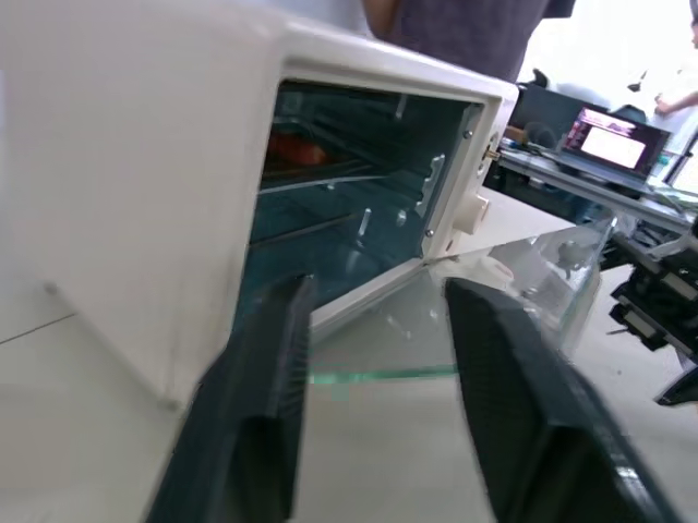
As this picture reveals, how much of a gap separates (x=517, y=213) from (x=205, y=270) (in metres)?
0.672

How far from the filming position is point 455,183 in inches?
15.06

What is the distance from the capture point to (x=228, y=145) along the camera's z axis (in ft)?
0.468

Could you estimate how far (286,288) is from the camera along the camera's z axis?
9.6cm

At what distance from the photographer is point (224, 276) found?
0.536 ft

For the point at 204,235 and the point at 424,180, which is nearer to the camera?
the point at 204,235

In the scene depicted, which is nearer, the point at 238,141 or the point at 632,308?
the point at 238,141

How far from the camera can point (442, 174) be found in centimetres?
38.7

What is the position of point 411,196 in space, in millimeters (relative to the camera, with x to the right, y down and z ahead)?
(60, -64, 410)

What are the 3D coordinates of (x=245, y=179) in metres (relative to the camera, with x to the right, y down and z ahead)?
(-0.035, -0.028, 0.145)

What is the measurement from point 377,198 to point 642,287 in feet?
0.773

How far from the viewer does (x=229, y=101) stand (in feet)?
0.448

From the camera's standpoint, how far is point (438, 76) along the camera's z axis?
241mm

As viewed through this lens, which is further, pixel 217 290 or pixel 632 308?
pixel 632 308

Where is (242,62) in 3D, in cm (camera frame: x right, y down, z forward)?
(-3.2, -6.1, 13.0)

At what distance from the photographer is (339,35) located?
6.17 inches

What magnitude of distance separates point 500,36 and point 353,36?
36.67 inches

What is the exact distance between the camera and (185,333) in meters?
0.185

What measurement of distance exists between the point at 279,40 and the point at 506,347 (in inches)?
4.36

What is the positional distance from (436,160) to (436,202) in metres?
0.038

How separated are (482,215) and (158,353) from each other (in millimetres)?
329
